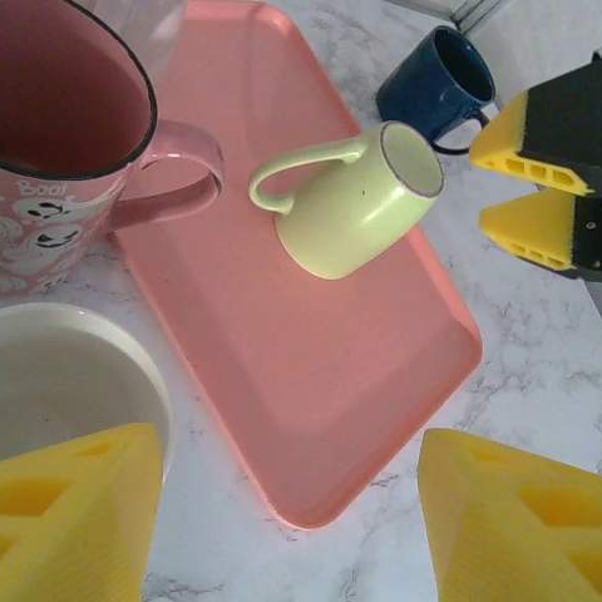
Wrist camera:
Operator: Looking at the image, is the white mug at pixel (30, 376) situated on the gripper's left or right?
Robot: Left, I think.
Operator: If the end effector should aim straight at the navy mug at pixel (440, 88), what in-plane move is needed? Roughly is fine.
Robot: Move the gripper 134 millimeters to the right and 20 millimeters up.
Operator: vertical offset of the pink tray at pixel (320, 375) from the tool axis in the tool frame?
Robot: For the arm to point straight at the pink tray at pixel (320, 375), its up/down shift in the gripper's own frame is 142 millimeters down.
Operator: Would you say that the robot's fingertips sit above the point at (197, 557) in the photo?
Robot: Yes.
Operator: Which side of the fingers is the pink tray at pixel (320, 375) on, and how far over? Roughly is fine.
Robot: 19 millimeters to the right.
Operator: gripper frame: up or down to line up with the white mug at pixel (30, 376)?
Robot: For pointing at the white mug at pixel (30, 376), the required vertical shift in the gripper's own frame is down.
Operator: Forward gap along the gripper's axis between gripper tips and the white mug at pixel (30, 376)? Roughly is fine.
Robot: 92 millimeters along the approach axis.
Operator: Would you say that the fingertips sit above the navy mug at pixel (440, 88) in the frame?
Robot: No.
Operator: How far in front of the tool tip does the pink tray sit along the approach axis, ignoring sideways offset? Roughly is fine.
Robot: The pink tray: 203 millimeters.
